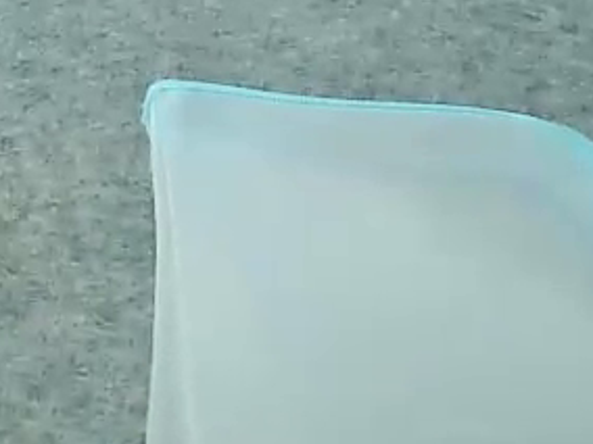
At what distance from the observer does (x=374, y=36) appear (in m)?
0.298

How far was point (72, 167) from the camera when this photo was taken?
0.878 feet

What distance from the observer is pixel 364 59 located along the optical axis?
29.1cm

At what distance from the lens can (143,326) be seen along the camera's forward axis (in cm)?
23.6

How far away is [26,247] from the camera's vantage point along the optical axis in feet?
0.823

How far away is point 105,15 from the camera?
305 mm

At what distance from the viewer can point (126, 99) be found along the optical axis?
284 mm

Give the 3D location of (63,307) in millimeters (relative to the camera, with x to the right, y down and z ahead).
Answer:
(-60, 22, 239)

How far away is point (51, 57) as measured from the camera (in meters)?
0.294

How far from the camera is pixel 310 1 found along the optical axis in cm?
30.9
